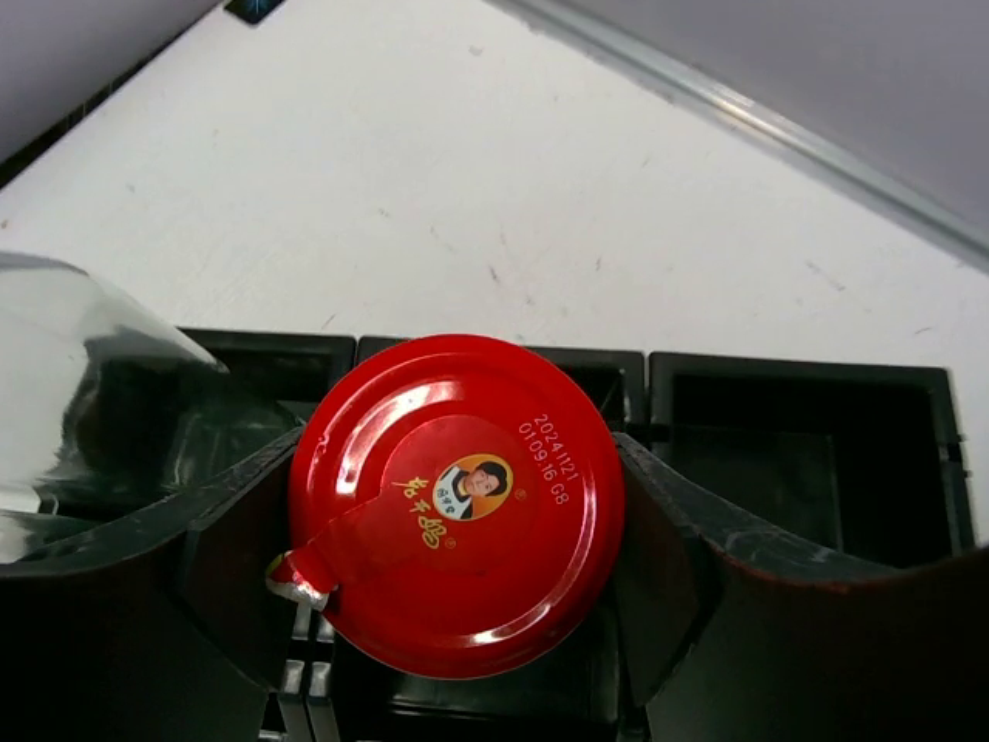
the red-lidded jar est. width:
6 cm
